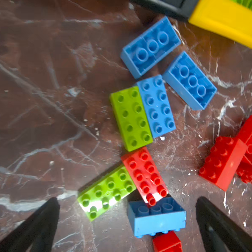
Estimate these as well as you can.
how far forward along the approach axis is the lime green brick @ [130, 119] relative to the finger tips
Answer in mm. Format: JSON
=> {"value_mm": 82}
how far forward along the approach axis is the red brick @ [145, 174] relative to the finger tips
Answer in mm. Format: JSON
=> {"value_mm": 62}
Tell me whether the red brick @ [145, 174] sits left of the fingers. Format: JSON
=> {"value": false}
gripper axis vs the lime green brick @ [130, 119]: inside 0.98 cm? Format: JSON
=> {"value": false}
